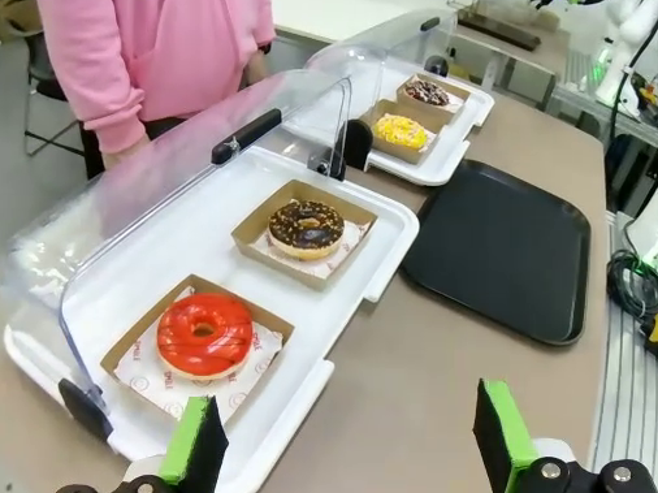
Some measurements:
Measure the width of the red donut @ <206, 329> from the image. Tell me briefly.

Around 89 millimeters across.

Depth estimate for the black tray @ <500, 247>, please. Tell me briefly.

632 millimeters, roughly.

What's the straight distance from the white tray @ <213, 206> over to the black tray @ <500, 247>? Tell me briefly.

approx 399 millimeters

